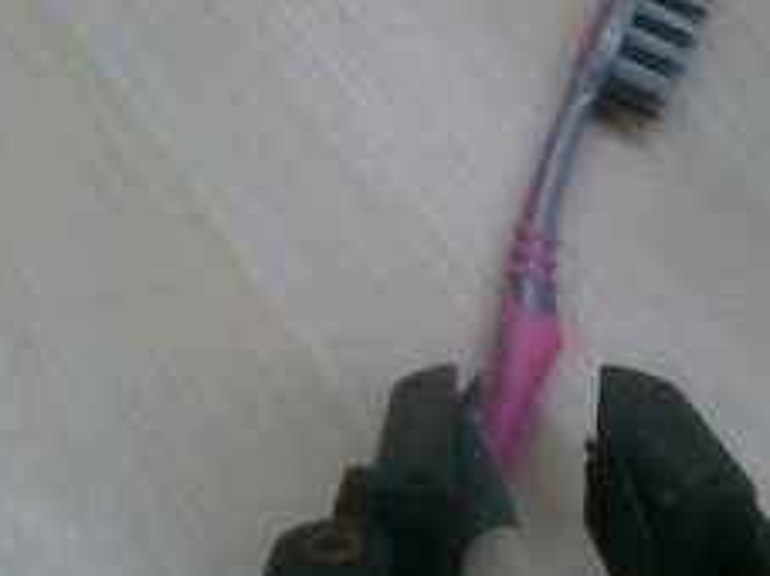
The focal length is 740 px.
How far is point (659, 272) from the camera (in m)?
0.13
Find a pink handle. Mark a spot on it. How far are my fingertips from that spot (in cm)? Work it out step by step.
Where the fingertips would meet: at (518, 418), depth ≈ 11.2 cm
Pink handle: at (527, 350), depth ≈ 12.4 cm
Forward = object depth − fingertip depth = 12.4 − 11.2 = 1.2 cm
Right of the fingertips ≈ 0.3 cm
Down from the fingertips ≈ -1.1 cm
Total distance = √(forward² + right² + down²) = √(1.2² + 0.3² + (-1.1)²) = 1.7 cm
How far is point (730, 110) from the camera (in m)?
0.14
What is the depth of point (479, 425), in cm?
11.5
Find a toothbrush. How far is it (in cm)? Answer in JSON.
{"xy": [652, 8], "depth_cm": 12.9}
